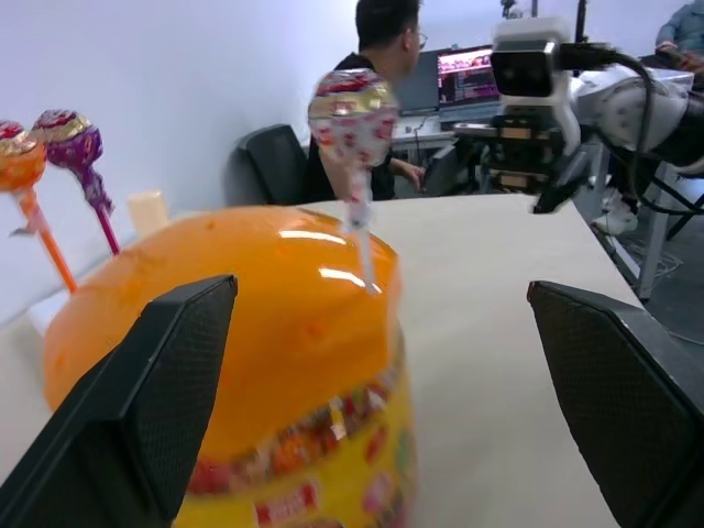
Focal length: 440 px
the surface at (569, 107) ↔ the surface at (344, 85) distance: 21.6 cm
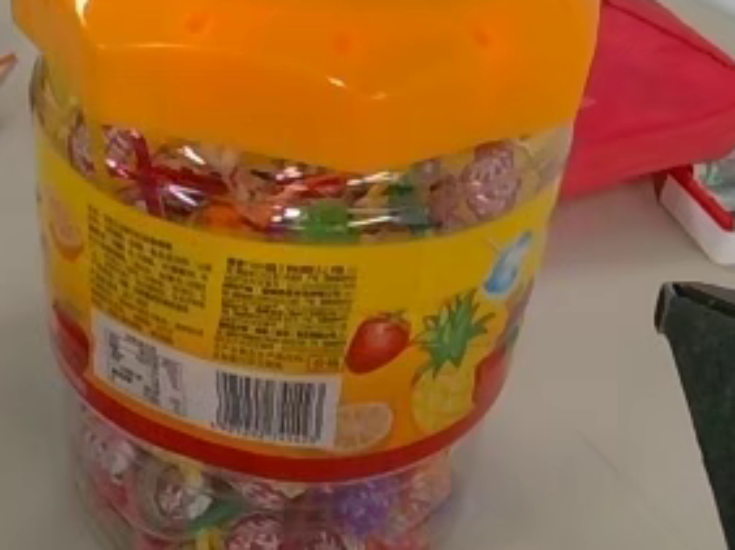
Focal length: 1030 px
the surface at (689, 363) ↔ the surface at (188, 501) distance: 21.9 cm
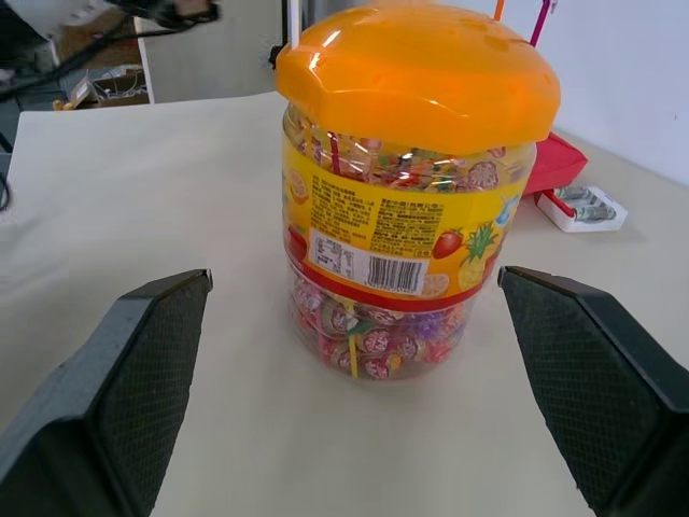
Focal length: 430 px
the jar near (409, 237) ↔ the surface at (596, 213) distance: 35.6 cm
